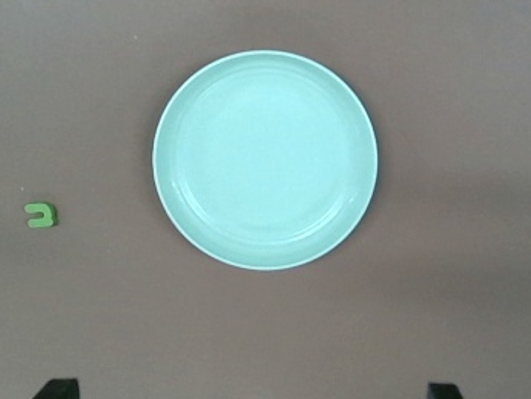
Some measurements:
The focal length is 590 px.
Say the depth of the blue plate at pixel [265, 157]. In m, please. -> 0.54
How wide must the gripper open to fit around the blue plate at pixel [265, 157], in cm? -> 20
